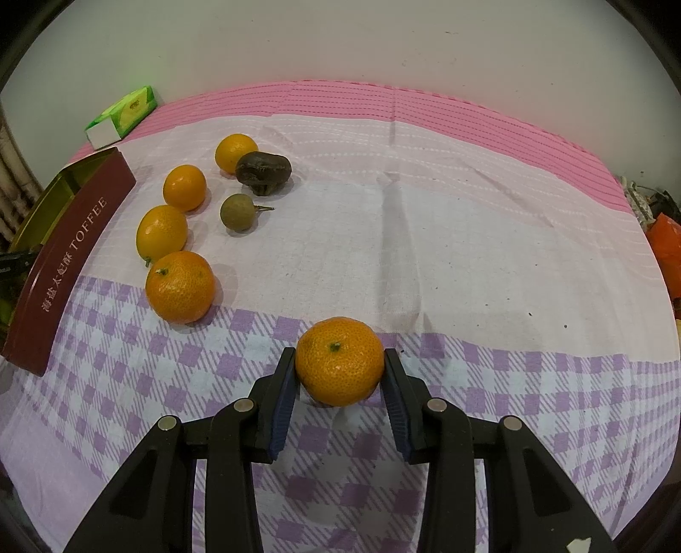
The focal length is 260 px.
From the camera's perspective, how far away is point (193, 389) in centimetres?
11.5

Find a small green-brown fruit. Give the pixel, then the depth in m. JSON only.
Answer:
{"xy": [237, 212], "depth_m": 0.152}

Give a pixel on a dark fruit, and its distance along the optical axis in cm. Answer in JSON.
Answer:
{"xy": [264, 169], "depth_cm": 16.1}

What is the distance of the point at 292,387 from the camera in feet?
0.326

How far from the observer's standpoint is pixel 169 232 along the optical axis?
0.136 meters

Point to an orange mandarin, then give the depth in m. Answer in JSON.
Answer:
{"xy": [339, 362], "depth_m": 0.097}

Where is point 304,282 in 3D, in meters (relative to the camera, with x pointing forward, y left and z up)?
(0.148, 0.020, 0.003)

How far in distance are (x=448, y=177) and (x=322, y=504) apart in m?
0.248

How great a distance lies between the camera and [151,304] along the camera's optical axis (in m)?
0.113

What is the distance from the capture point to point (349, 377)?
0.313ft

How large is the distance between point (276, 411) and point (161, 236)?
12.8 centimetres

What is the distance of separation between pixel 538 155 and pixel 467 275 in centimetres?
28.7

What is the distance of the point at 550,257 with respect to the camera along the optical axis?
0.530ft

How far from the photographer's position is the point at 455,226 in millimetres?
171

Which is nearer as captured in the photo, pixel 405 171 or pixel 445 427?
pixel 445 427

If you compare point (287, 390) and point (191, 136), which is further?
point (191, 136)

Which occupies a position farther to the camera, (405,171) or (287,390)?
(405,171)

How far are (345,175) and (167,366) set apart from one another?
0.184 meters

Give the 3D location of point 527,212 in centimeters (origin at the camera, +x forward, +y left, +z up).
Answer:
(18.5, -17.0, 6.7)

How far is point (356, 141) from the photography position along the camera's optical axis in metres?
0.223
